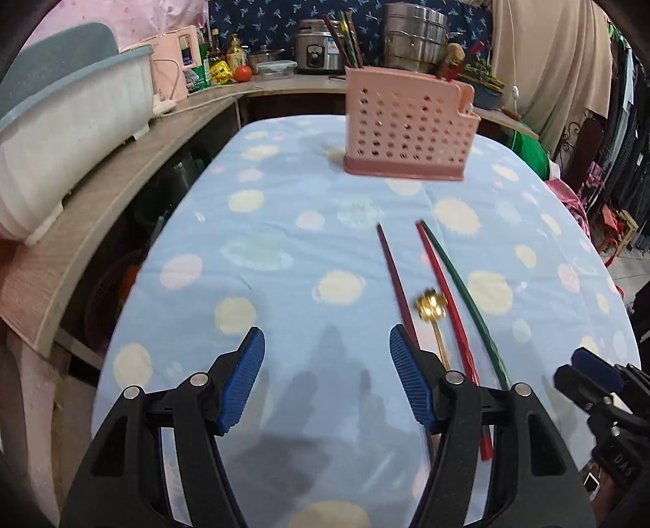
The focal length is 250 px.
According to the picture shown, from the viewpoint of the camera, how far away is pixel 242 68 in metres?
0.721

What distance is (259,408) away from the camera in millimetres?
145

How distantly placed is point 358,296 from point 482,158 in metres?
0.418

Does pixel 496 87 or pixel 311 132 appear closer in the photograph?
pixel 311 132

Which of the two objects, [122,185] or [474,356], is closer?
[474,356]

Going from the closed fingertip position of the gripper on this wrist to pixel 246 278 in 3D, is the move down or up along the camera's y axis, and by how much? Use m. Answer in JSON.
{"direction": "up", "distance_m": 0.021}

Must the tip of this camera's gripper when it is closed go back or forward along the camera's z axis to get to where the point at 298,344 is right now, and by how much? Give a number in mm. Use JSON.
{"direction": "forward", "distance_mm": 46}

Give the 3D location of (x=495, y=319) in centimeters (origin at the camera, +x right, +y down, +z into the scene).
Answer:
(15.2, 5.0, 18.3)

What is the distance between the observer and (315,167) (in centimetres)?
33.7

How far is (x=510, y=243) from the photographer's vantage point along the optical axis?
0.243m

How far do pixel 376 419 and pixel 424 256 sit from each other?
0.510 ft

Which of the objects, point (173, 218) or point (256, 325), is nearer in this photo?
point (256, 325)

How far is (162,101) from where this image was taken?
451 mm

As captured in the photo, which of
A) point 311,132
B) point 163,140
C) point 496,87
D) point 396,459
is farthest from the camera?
point 496,87

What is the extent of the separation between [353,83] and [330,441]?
0.339 meters

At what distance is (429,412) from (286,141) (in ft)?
1.464

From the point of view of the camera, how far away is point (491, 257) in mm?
229

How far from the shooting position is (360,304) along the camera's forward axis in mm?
199

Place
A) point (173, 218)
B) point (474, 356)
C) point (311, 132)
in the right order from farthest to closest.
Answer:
point (311, 132) → point (173, 218) → point (474, 356)

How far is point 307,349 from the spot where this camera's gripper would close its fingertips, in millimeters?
53

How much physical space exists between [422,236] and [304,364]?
0.172m

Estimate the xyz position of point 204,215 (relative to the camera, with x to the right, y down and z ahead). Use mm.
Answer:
(-146, -57, 272)

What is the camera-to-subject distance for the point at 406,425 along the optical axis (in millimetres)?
136

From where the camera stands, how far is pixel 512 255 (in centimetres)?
23.1

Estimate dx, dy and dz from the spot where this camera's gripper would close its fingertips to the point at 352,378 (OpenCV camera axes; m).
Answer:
(0.018, 0.045, 0.029)

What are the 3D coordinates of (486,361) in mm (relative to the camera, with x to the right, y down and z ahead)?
(130, 79, 160)

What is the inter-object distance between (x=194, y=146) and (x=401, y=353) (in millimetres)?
723
